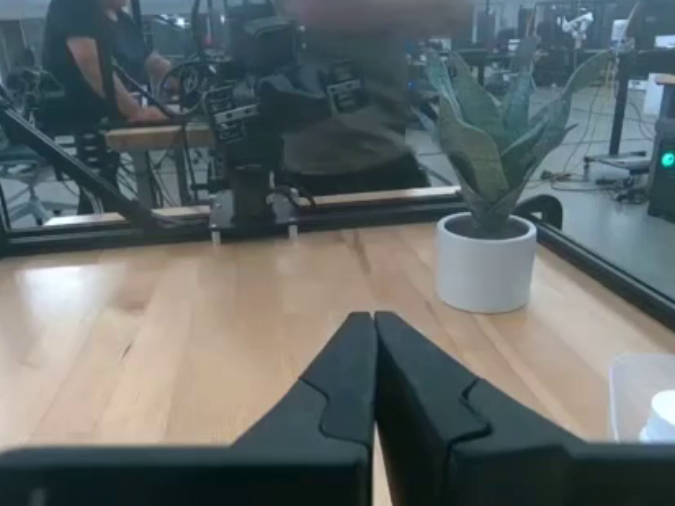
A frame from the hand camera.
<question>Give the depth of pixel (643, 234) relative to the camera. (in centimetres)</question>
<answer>323 cm</answer>
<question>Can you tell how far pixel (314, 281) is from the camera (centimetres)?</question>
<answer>59 cm</answer>
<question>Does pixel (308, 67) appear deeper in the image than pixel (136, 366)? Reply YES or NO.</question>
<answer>YES</answer>
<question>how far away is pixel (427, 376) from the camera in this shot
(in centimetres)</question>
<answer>7 cm</answer>
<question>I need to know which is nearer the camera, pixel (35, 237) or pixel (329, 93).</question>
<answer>Pixel (329, 93)</answer>
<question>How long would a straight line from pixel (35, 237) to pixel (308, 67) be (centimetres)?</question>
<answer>45 cm</answer>
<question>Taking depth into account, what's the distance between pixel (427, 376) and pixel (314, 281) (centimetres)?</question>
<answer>52 cm</answer>
